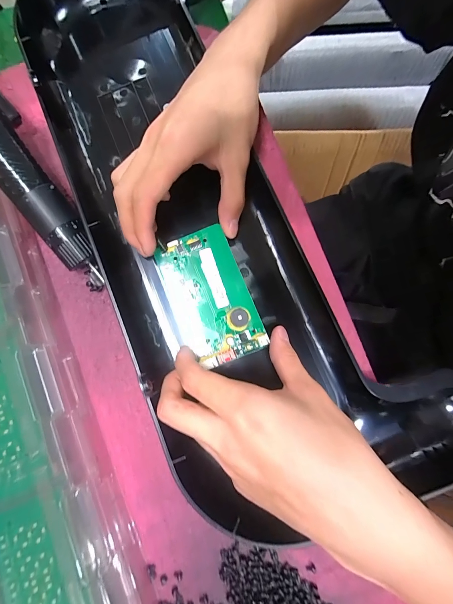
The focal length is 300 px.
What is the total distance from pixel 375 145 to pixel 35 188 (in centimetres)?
53.2

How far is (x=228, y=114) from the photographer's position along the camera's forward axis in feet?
0.654

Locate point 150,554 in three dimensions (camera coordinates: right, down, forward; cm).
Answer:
(-5.8, 18.9, 22.0)

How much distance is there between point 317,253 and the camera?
252mm

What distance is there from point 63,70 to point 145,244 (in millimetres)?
208

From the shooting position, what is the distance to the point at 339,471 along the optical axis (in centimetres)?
15.2

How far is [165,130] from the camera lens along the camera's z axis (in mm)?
188

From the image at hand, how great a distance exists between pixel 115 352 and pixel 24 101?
10.18 inches

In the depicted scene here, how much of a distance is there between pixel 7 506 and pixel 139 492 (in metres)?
0.092

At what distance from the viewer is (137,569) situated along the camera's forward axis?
0.716 ft

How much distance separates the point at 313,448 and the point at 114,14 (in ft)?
1.326

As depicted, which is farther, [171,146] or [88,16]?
[88,16]

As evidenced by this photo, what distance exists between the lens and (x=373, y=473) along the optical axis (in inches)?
6.07

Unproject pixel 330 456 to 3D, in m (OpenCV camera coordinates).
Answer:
(0.052, 0.078, 0.154)

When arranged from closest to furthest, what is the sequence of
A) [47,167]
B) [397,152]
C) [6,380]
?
1. [6,380]
2. [47,167]
3. [397,152]

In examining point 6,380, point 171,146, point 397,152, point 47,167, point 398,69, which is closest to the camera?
point 171,146

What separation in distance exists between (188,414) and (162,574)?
5.46 inches

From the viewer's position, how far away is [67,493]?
0.202m

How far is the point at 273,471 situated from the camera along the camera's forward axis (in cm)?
15.7

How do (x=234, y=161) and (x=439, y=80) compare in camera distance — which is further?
(x=439, y=80)

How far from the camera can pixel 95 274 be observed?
24.4 cm

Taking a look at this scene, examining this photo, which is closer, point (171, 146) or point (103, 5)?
point (171, 146)

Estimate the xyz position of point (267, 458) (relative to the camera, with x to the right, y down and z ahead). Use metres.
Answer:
(0.021, 0.082, 0.157)
